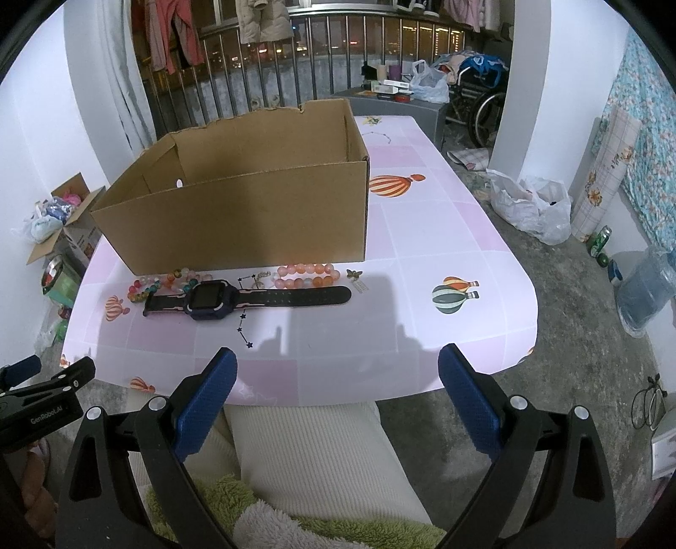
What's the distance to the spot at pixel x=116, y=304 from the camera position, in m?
0.246

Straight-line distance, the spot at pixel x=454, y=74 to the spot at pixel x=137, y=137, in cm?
187.5

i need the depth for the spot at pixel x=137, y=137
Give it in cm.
96.1

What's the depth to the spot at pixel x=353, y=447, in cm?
17.7

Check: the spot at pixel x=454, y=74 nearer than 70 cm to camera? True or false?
False

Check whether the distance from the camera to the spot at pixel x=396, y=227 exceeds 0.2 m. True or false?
True

